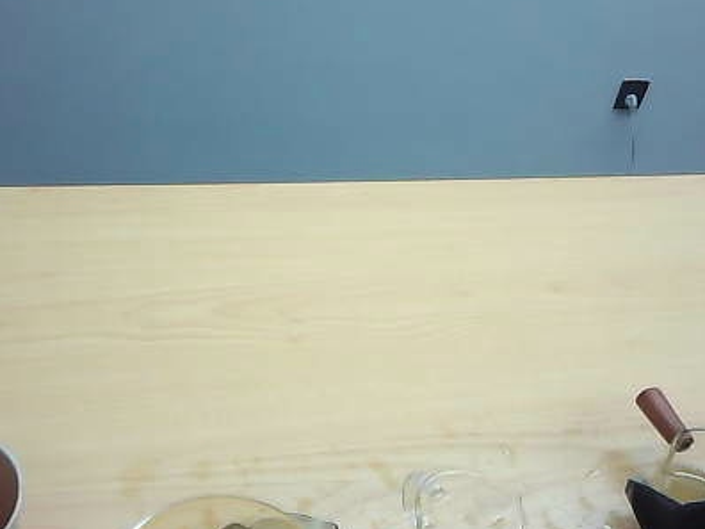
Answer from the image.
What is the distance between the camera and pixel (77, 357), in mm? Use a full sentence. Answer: Measured from the camera, pixel (77, 357) is 558 millimeters away.
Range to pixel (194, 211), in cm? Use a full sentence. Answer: Pixel (194, 211) lies at roughly 72.8 centimeters from the camera.
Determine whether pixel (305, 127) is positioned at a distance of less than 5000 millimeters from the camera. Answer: yes
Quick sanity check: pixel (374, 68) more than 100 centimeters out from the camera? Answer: yes
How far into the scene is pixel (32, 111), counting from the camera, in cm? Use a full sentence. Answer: Along the camera's viewing axis, pixel (32, 111) is 171.4 centimeters out.
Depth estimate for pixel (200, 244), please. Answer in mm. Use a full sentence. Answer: The camera sees pixel (200, 244) at a depth of 688 millimeters.
